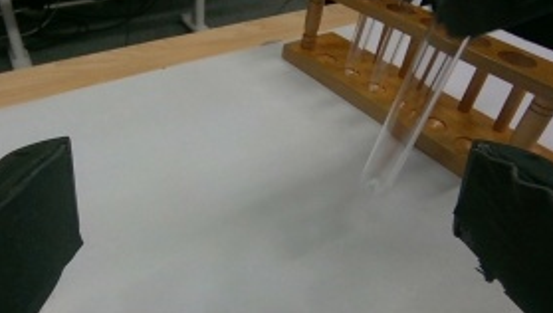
Prompt: How far does the camera sit from the spot at pixel 351,254? Measure in m.
Response: 0.259 m.

Prompt: From this vantage point, how far off is the wooden rack at 452,115? Measure in m.
Response: 0.360 m.

Prompt: From the spot at pixel 496,105, how far is the wooden rack at 452,115? Measure in m.
Response: 0.071 m.

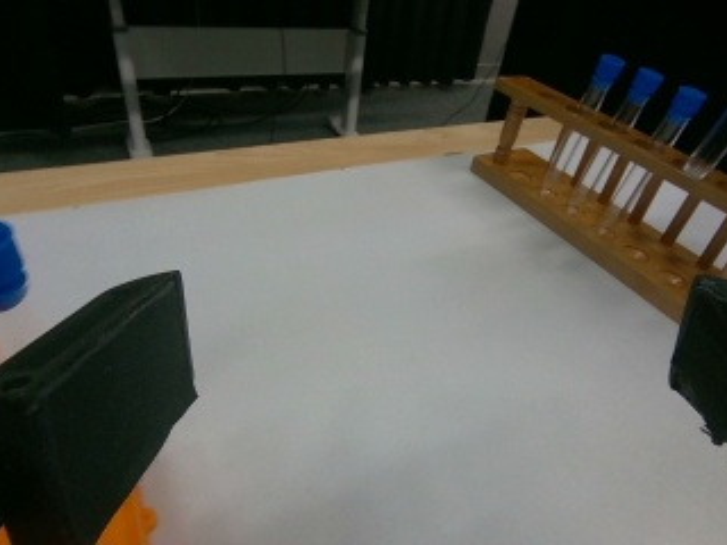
Prompt: How far does the camera sit from the spot at pixel 244,437? Measure in m.
Response: 0.219 m.

Prompt: From this vantage point, how far off is the spot at pixel 655,305? Measure in m.
Response: 0.324 m.

Prompt: From the spot at pixel 471,28, how far is the spot at pixel 475,48? Measure in m.
Response: 0.122 m.

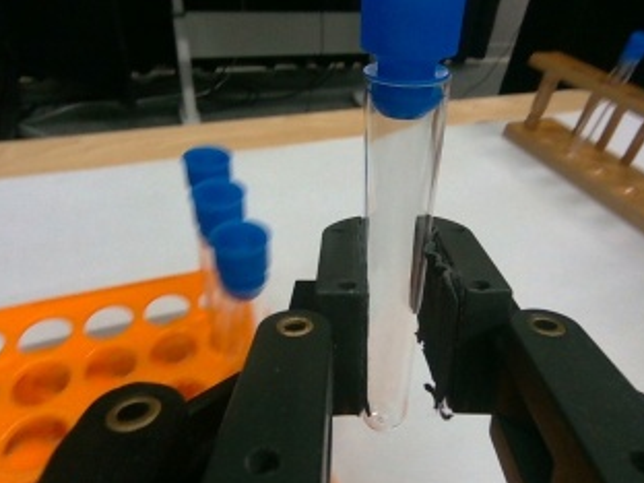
Prompt: How far does the camera sit from the spot at pixel 448,453? Measure in m.
Response: 0.202 m.

Prompt: From this vantage point, how far off is the spot at pixel 172,337? Measure in m.
Response: 0.185 m.

Prompt: From the spot at pixel 271,65, how far is the spot at pixel 207,413? Measure in m.
Response: 2.323 m.

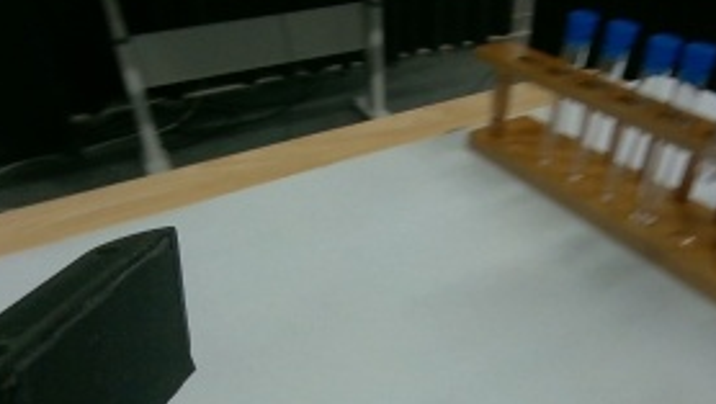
Prompt: How far does the camera sit from the wooden rack at 642,178? Measure in m.
Response: 0.368 m.

Prompt: From this vantage point, how far off is the spot at pixel 292,55? Measure in m.
Response: 1.843 m.

Prompt: From the spot at pixel 400,127, how far is the wooden rack at 642,178? Measure in m.
Response: 0.251 m.

